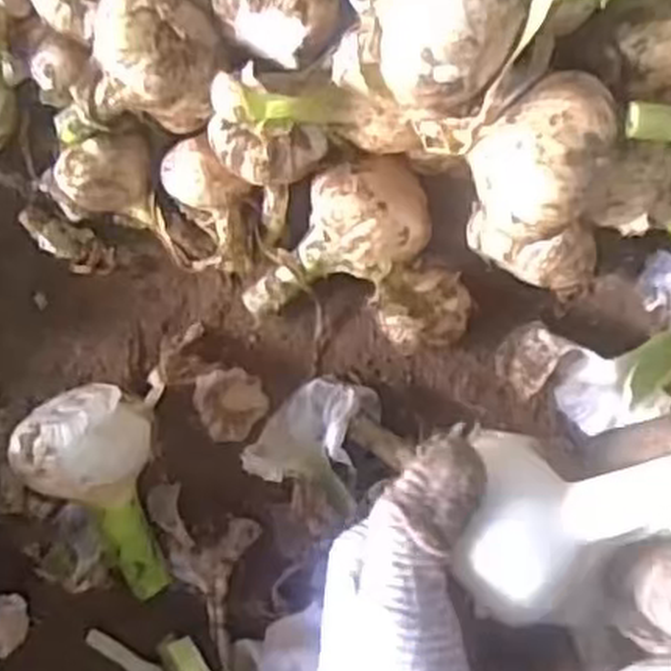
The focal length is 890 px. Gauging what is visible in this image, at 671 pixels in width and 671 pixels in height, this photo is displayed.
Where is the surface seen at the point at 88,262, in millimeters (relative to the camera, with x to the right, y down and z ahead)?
(-124, -37, 454)

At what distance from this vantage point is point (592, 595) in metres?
0.298

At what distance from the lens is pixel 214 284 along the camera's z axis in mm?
457

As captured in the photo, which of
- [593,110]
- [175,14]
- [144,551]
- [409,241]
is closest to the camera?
[593,110]

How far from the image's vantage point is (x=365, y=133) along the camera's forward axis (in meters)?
0.371

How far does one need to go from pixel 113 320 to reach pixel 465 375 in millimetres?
182

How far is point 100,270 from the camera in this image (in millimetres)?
456

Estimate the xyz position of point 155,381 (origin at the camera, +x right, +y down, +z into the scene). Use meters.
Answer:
(-0.085, 0.022, 0.429)

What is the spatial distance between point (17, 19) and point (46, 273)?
12.7cm

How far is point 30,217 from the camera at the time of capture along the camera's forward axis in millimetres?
451

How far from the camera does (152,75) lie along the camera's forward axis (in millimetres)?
351

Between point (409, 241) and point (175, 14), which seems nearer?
point (175, 14)

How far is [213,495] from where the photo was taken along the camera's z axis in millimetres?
457

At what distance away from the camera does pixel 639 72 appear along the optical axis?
0.342 metres

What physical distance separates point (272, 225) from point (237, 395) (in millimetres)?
88

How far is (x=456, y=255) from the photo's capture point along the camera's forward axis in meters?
0.440

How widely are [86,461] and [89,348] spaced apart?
8.1 centimetres

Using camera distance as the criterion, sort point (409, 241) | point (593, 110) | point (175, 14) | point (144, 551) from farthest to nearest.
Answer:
point (144, 551)
point (409, 241)
point (175, 14)
point (593, 110)

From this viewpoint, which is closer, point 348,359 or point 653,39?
point 653,39

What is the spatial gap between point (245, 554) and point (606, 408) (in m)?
0.193

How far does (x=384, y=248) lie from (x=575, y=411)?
4.46 inches

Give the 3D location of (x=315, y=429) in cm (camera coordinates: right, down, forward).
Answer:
(-0.9, 4.6, 44.0)

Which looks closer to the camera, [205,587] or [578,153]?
[578,153]
